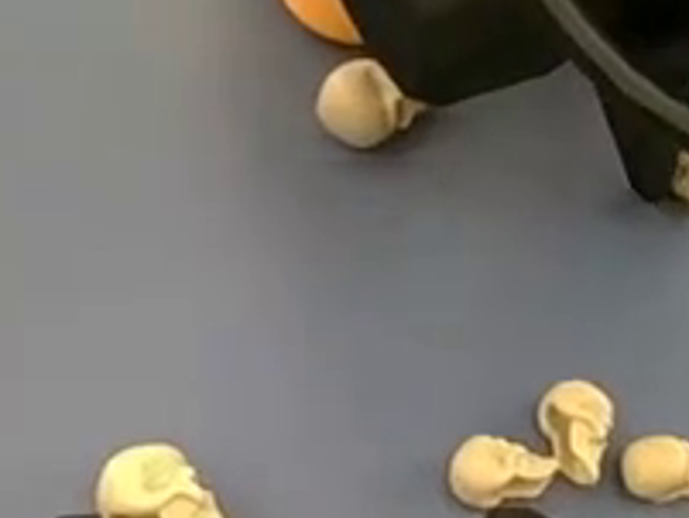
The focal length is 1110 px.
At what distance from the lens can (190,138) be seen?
0.309m

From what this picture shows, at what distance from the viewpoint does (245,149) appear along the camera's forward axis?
309mm

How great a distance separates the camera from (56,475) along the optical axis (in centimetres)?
24.4

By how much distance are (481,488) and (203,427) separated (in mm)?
65

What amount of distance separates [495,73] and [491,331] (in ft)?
0.254

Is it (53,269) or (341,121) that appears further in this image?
(341,121)

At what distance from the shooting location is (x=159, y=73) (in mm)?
321

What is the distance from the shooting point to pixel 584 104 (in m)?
0.340

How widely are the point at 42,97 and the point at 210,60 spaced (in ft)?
0.164

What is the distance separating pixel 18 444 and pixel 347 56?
0.504ft

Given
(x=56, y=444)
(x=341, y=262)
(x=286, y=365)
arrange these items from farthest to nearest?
1. (x=341, y=262)
2. (x=286, y=365)
3. (x=56, y=444)

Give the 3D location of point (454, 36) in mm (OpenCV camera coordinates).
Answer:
(20, -42, 224)

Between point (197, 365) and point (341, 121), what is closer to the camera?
point (197, 365)

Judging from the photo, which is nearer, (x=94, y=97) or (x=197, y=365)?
(x=197, y=365)

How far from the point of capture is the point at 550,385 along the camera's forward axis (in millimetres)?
282

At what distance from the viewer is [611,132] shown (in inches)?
12.22

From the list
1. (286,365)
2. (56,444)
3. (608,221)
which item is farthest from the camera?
(608,221)

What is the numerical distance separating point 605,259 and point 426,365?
61 millimetres

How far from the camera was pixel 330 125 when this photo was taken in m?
0.308

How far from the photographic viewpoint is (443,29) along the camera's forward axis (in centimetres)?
22.3

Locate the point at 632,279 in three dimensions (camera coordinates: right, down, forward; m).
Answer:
(0.074, 0.006, 0.305)

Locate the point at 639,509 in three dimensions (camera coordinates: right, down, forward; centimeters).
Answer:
(6.8, 5.9, 26.5)
